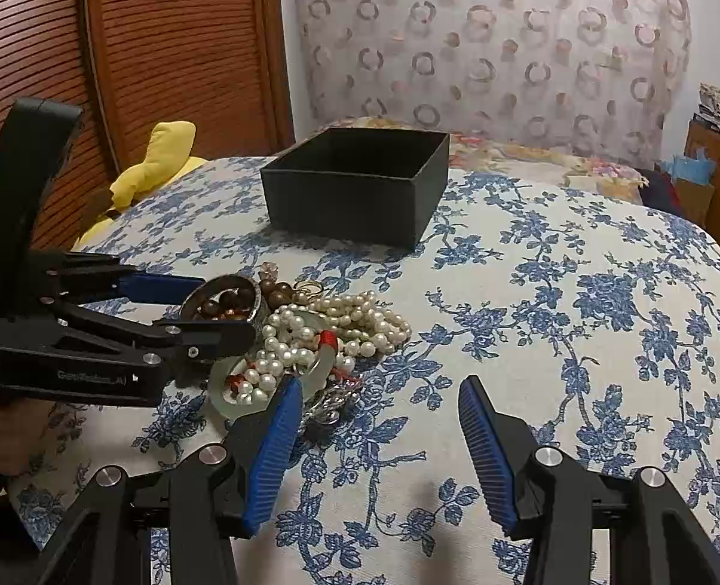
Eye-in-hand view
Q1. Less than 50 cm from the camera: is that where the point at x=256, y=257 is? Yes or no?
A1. Yes

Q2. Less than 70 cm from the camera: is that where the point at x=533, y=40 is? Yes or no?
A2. No

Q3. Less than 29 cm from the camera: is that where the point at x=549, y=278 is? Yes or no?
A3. Yes

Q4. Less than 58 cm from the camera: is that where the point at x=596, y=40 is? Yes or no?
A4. No

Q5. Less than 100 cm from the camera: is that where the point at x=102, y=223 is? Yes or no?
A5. Yes

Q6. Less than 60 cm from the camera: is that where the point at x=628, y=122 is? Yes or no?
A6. No

